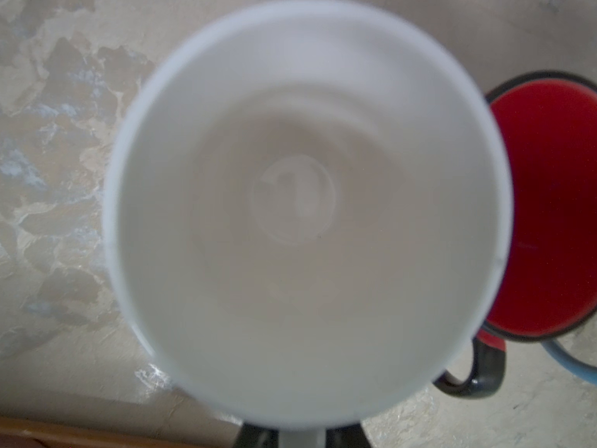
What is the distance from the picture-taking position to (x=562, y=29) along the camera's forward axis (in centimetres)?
18.4

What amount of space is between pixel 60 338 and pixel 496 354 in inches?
8.50

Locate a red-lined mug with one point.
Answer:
[563, 210]

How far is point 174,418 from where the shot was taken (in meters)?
0.161

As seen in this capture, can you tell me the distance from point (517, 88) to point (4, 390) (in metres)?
0.273

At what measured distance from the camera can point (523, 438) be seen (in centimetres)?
20.9

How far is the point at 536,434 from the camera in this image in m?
0.211

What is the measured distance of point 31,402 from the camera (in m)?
0.148

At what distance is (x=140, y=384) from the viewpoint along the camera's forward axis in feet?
0.513

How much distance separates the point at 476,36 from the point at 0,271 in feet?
1.030

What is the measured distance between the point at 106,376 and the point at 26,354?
0.043 metres

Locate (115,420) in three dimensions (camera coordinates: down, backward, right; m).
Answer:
(0.109, -0.156, -0.108)

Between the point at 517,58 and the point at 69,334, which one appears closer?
the point at 69,334

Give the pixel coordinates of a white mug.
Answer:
(306, 195)

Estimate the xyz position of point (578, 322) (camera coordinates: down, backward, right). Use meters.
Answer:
(0.034, -0.096, 0.103)

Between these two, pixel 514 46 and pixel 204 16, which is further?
pixel 514 46

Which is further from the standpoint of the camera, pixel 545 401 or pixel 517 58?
pixel 545 401

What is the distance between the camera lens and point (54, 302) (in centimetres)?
14.5

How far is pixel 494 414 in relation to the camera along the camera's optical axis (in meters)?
0.202
